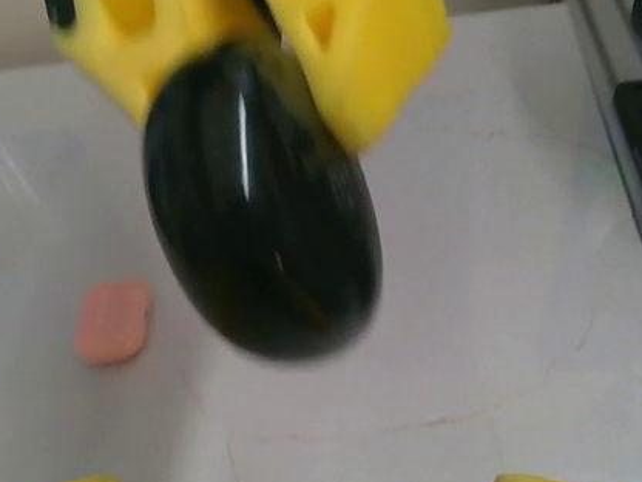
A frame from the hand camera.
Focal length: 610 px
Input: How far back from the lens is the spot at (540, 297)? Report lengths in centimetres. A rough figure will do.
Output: about 35 cm
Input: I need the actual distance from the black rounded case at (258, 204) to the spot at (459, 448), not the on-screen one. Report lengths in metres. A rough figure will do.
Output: about 0.26 m
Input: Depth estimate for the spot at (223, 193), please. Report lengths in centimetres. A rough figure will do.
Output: about 7 cm
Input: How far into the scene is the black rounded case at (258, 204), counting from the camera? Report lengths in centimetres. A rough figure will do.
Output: about 7 cm
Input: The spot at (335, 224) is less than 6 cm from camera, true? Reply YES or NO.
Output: NO
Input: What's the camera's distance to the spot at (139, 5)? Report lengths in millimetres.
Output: about 104 mm
